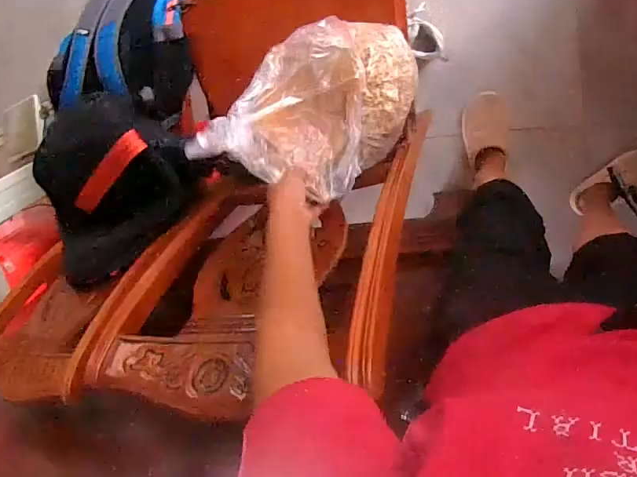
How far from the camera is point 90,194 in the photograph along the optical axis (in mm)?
945

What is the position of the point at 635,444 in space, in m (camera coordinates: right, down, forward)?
(0.168, 0.113, 0.204)

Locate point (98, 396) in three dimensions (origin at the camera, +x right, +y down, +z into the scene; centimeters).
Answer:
(-31.4, 20.6, 59.8)

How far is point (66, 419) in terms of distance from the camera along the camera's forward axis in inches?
23.90

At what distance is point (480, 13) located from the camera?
3.674 ft

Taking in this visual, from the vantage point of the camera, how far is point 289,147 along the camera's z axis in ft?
2.248

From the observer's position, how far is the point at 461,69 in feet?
3.918

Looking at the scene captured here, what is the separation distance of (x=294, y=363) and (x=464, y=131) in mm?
1002

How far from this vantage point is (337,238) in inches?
28.90

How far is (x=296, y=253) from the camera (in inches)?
20.05

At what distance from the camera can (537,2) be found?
3.393 feet

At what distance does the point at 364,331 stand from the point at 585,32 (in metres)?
0.990

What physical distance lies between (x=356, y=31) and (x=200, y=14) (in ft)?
1.093

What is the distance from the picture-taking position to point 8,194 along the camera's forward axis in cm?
114.0

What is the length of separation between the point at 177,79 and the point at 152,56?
0.246 feet

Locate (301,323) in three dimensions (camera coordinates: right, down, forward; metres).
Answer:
(-0.016, 0.075, 0.427)
